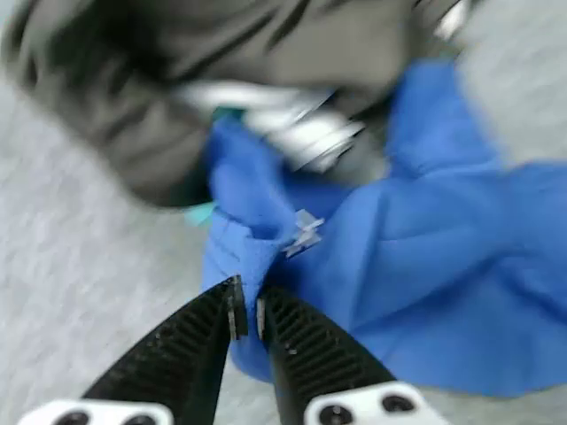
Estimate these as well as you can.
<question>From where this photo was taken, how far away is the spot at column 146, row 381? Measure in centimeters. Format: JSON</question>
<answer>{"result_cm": 8.2}</answer>
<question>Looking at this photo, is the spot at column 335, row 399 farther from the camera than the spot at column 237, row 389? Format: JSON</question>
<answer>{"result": false}</answer>
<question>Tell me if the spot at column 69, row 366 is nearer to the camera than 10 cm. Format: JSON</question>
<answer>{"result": false}</answer>
